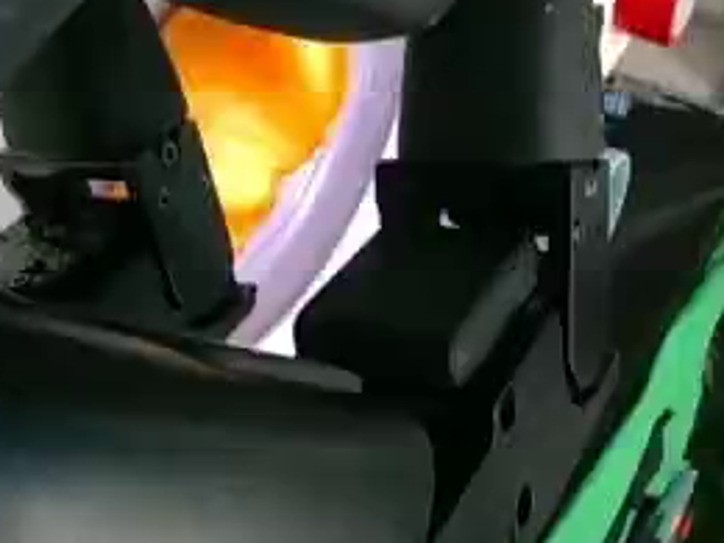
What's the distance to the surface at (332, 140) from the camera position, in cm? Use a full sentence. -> The surface at (332, 140) has a depth from the camera of 45.2 centimetres.
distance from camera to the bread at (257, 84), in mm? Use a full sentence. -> Relative to the camera, the bread at (257, 84) sits at a depth of 317 millimetres.
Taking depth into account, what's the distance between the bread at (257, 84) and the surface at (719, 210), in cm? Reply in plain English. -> Straight-line distance, the bread at (257, 84) to the surface at (719, 210): 94.7 centimetres.
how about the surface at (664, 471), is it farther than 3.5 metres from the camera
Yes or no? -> no
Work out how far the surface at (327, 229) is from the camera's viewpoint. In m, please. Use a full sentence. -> The range from the camera to the surface at (327, 229) is 0.449 metres.
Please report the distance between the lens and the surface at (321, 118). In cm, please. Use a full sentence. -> The surface at (321, 118) lies at roughly 34.1 centimetres from the camera.
